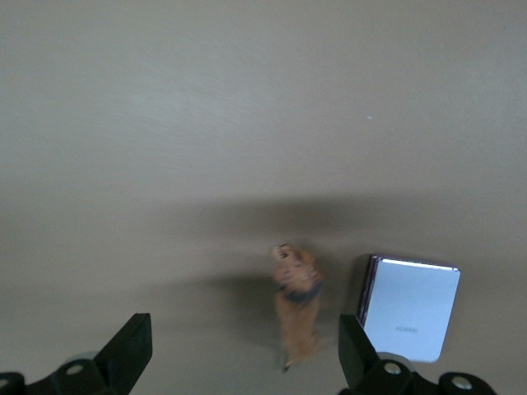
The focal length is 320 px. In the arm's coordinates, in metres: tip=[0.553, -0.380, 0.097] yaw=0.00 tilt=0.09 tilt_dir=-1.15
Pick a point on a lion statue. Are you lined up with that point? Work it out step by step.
Lion statue: pixel (296, 304)
Where the gripper would land: (249, 253)
Error right in the picture ≈ 0.032 m
Error up in the picture ≈ -0.016 m
Picture right, in the arm's axes = (cos(yaw), sin(yaw)) = (cos(0.00), sin(0.00)) = (1.000, 0.000)
Picture up, in the arm's axes = (-sin(yaw), cos(yaw)) = (0.000, 1.000)
Move = error right · picture right + error up · picture up = 0.032 · (1.000, 0.000) + (-0.016) · (0.000, 1.000) = (0.032, -0.016) m
New position = tip + move = (0.553, -0.380) + (0.032, -0.016) = (0.585, -0.396) m
Length of the move = √(0.032² + (-0.016)²) = 0.036 m
Lined up (within 0.02 m)? 0.036 ≥ 0.02, so no
